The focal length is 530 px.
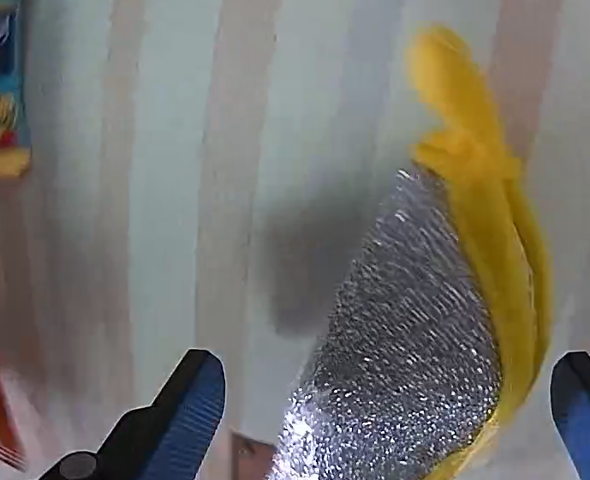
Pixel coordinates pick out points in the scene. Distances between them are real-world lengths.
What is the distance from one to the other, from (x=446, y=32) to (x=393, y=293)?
2.65 inches

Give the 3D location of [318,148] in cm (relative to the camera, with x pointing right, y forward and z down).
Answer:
(0.6, 14.5, -2.5)

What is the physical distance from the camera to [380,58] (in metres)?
0.131

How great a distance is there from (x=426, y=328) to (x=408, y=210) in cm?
2.8

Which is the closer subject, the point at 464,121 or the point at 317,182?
the point at 464,121

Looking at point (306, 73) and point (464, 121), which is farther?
point (306, 73)

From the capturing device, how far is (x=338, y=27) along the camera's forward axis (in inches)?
5.16

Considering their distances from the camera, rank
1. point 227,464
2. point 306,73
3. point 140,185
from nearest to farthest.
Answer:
point 306,73 < point 140,185 < point 227,464

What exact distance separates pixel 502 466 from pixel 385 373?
0.271ft

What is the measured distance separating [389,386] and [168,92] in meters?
0.104

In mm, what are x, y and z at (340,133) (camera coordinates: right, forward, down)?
(12, 141, -29)

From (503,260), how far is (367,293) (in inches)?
1.32

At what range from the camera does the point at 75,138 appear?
16.7 centimetres

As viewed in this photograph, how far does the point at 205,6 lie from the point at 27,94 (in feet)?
0.250

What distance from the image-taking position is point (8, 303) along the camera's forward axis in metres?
0.206

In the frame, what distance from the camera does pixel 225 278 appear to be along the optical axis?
0.168 metres

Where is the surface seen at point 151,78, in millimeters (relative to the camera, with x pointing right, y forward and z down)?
(-44, 151, -48)

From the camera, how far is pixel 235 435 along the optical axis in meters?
0.194

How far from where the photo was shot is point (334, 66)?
5.32 inches

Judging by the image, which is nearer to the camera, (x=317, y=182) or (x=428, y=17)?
(x=428, y=17)

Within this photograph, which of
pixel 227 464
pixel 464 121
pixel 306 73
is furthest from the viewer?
pixel 227 464

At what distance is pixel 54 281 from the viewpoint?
0.192 metres

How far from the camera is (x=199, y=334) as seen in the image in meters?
0.180
